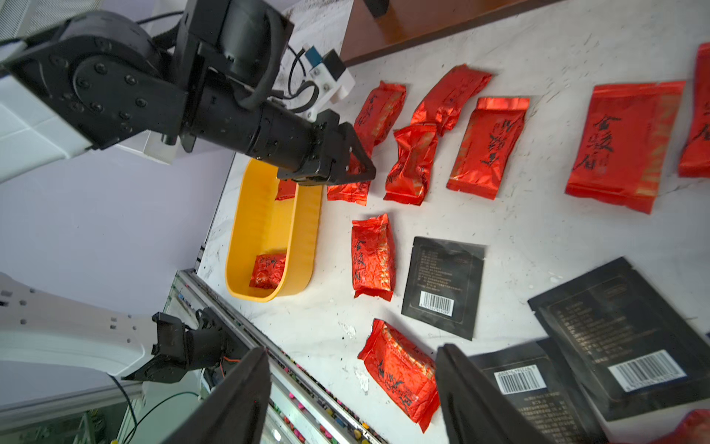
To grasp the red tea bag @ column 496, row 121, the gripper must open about 5.3 cm.
